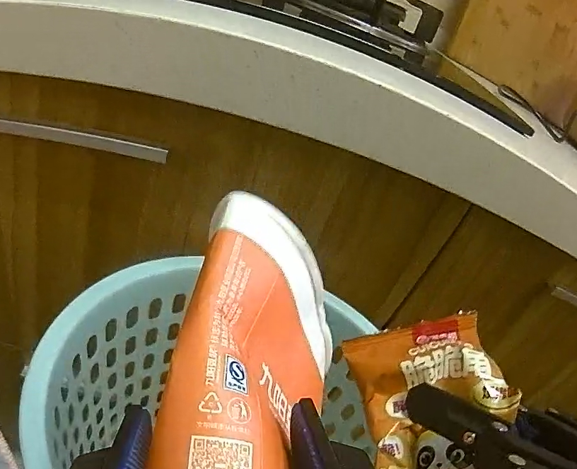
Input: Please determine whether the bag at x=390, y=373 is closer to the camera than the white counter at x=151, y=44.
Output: Yep.
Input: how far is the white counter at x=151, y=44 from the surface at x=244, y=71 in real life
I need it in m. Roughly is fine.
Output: About 0.06 metres.
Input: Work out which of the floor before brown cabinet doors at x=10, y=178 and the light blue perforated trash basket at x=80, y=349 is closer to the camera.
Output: The light blue perforated trash basket.
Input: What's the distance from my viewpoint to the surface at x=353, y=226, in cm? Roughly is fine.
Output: About 33 centimetres.
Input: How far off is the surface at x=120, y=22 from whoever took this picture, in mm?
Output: About 219 millimetres.
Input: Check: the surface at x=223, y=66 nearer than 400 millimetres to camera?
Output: Yep.
